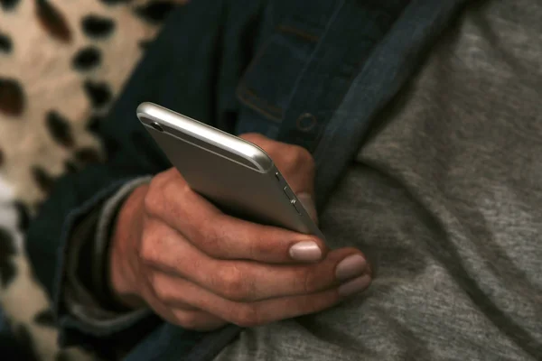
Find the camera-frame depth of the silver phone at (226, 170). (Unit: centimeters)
I'd estimate 35 centimeters.
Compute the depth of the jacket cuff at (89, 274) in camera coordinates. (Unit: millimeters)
Depth: 514 millimeters.
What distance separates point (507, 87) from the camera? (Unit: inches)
I'd estimate 17 inches.
